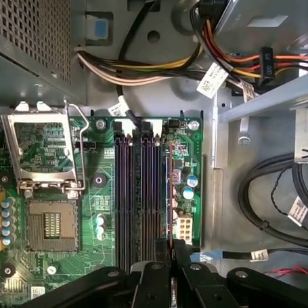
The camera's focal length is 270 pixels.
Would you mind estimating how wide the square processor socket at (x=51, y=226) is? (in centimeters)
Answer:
About 4 cm.
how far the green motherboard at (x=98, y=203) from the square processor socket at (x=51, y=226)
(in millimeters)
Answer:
About 42 mm.
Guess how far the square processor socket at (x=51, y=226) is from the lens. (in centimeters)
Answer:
About 21 cm.
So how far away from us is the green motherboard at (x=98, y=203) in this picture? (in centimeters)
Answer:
About 21 cm.
